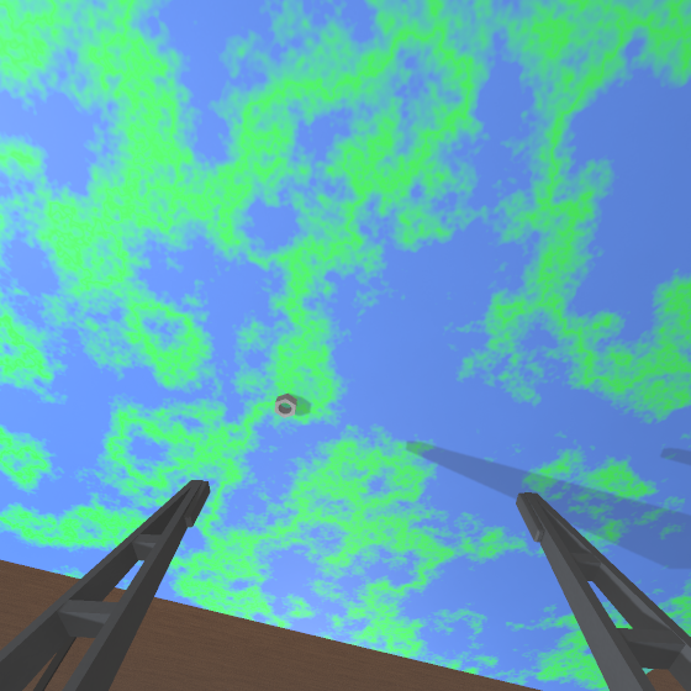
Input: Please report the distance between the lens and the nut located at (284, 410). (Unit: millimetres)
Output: 168 mm
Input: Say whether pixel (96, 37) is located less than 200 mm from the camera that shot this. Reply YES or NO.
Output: YES
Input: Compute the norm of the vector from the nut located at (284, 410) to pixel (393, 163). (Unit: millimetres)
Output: 116 mm
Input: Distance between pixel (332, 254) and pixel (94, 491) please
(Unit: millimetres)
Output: 190 mm
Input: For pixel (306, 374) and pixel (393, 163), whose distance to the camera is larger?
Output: Pixel (306, 374)
